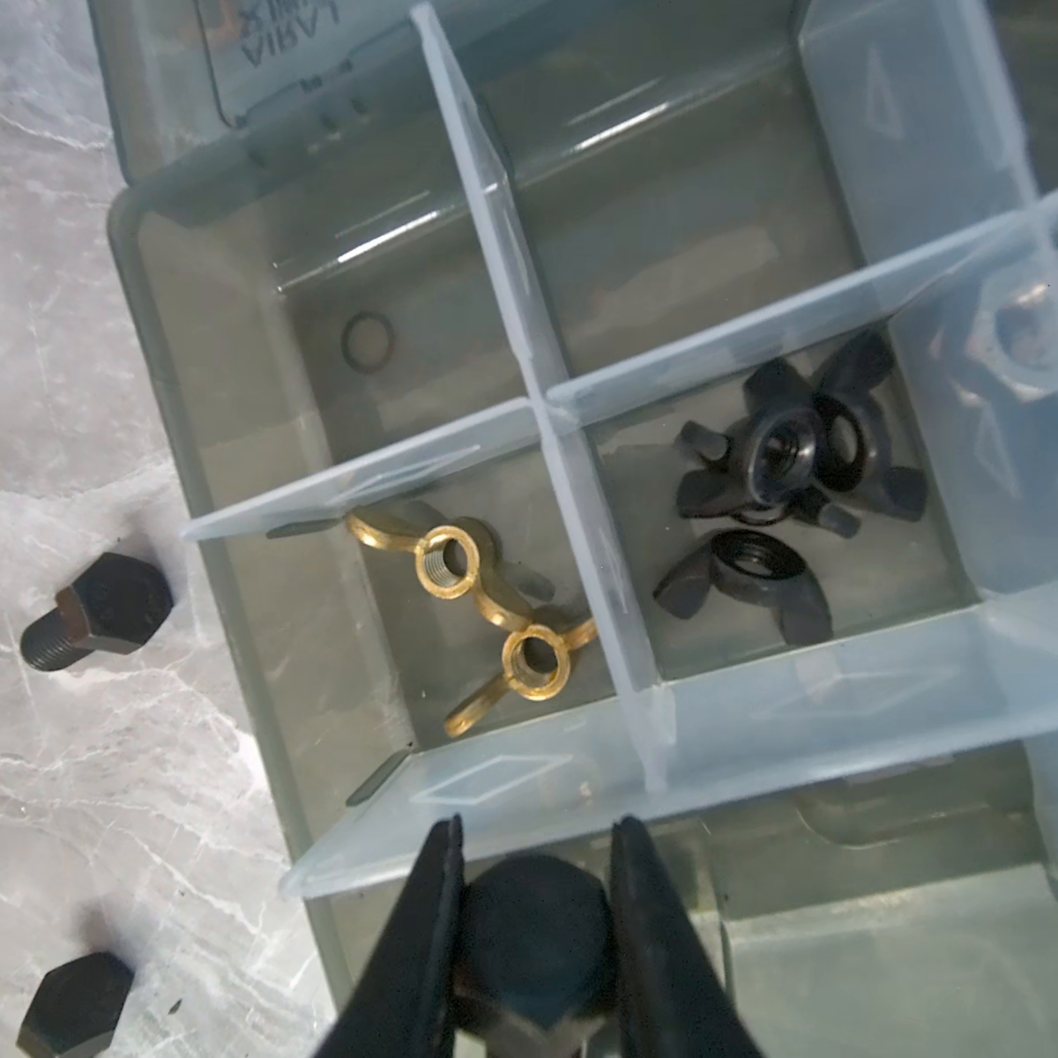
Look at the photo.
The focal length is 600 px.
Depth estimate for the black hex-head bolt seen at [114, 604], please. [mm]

162 mm

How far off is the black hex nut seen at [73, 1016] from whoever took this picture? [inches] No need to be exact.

7 in

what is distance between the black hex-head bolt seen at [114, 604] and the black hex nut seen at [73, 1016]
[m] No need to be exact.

0.12 m

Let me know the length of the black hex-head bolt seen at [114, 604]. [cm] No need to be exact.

4 cm

